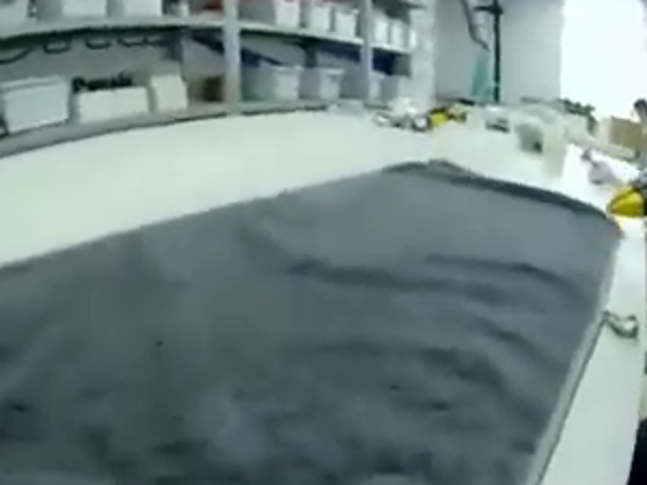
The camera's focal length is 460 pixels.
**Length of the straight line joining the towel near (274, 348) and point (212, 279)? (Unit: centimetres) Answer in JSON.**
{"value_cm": 8.7}

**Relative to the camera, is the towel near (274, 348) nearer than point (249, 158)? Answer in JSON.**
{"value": true}

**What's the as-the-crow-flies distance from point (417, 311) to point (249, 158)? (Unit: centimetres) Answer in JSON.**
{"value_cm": 49.2}

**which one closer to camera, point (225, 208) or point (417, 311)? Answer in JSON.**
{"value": "point (417, 311)"}

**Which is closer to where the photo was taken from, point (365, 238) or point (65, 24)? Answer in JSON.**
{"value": "point (365, 238)"}

